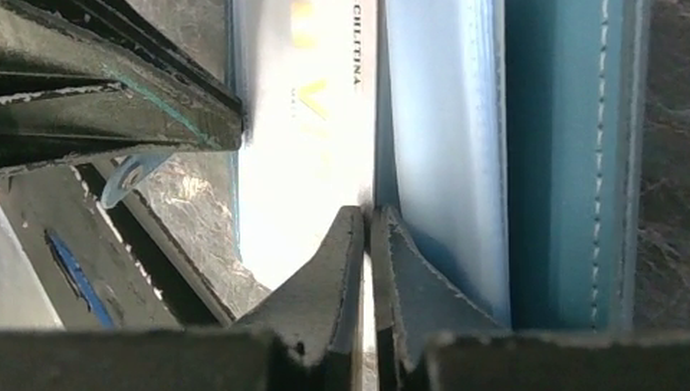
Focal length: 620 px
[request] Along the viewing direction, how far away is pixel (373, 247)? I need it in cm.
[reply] Depth: 11.6 centimeters.
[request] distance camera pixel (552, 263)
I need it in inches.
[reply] Looks like 4.2 inches.
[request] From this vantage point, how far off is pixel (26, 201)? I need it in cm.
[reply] It's about 40.8 centimeters away.
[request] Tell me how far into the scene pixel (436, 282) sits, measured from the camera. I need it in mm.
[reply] Estimated at 96 millimeters.
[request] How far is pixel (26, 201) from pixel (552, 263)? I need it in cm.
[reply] Around 38.5 centimeters, point to point.
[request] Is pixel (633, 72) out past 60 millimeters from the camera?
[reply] yes
